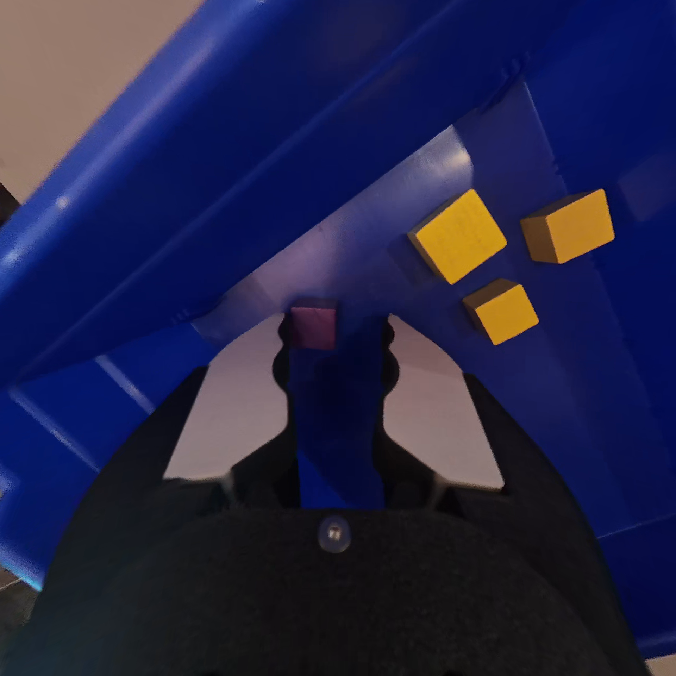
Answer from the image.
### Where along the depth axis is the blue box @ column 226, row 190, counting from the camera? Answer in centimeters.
6.0

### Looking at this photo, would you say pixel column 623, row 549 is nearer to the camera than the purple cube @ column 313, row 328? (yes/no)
No.

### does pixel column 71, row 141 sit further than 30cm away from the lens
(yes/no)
No.

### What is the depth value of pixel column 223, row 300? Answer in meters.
0.148

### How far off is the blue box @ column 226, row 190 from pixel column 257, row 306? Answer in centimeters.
9.1

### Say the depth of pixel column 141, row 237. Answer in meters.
0.057

